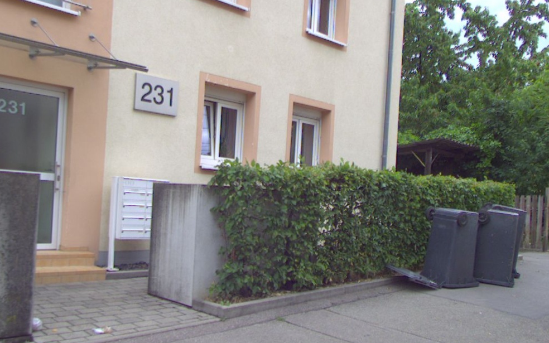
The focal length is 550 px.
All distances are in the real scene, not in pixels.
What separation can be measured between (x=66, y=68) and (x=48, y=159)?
1.31 meters

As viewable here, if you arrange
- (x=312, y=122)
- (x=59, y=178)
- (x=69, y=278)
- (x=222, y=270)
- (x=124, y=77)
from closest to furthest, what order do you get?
(x=222, y=270)
(x=69, y=278)
(x=59, y=178)
(x=124, y=77)
(x=312, y=122)

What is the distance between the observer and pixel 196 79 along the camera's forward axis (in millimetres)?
8659

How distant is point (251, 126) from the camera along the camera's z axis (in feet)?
31.7

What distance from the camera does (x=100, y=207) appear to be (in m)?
7.42

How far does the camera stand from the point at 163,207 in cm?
617

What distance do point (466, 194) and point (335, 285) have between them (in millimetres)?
3332

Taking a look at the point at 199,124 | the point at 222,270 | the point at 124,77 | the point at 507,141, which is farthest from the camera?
the point at 507,141

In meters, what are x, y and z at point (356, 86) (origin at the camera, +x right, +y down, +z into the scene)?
(1.63, -1.67, 11.67)

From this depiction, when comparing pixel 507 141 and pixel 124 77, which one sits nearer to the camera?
pixel 124 77

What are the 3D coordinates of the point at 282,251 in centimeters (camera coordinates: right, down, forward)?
(8, 87, 629)

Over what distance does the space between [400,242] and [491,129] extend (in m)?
9.48

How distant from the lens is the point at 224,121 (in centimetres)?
985

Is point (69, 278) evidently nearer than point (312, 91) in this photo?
Yes

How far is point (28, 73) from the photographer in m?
6.69

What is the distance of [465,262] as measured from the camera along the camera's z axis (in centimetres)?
769

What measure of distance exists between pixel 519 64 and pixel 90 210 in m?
16.5

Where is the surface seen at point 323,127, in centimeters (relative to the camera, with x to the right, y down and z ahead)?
(94, -84, 1129)

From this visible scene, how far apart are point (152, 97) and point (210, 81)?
1354mm

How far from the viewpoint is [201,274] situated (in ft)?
18.9

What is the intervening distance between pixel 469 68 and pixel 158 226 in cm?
2082

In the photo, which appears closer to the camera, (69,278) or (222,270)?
(222,270)

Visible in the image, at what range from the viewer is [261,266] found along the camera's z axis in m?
5.93
